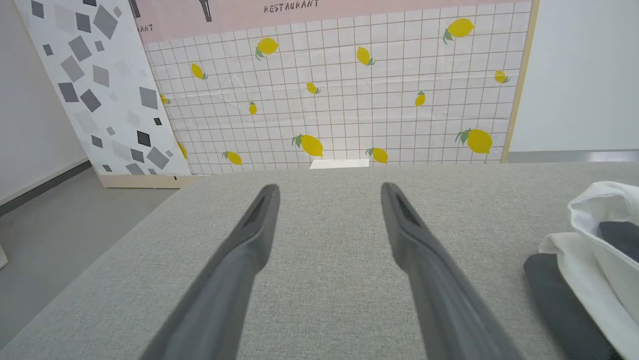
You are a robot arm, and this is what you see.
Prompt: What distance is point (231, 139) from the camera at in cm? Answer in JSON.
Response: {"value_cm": 104}

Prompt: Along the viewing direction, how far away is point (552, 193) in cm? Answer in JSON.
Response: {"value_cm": 31}

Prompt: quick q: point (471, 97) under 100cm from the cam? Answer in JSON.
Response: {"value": true}

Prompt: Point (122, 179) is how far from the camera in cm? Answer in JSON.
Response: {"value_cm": 127}

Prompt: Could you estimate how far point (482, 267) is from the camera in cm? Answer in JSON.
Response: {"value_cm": 23}

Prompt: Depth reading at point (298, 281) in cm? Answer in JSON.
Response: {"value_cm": 25}

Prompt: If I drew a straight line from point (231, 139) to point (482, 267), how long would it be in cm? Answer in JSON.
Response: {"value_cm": 98}

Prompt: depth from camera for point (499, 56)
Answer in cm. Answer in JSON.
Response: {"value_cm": 75}

